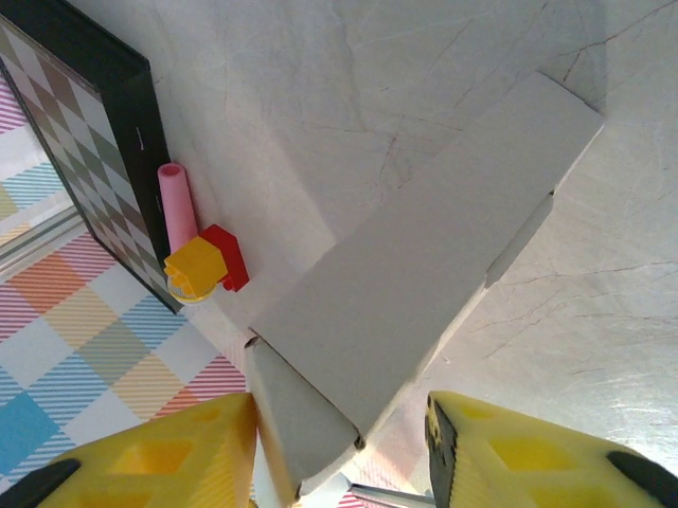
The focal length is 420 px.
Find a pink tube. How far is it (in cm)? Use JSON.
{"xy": [180, 216], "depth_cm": 37.9}
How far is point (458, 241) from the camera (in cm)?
10.0
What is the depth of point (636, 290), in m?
0.162
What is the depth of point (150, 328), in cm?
76.8
